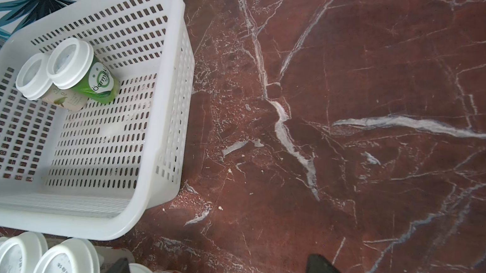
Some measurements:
depth at the pale perforated basket (millimetres)	362
the yogurt cup at column 76, row 71 physical width (millimetres)	63
camera depth of the yogurt cup at column 76, row 71 (millimetres)	288
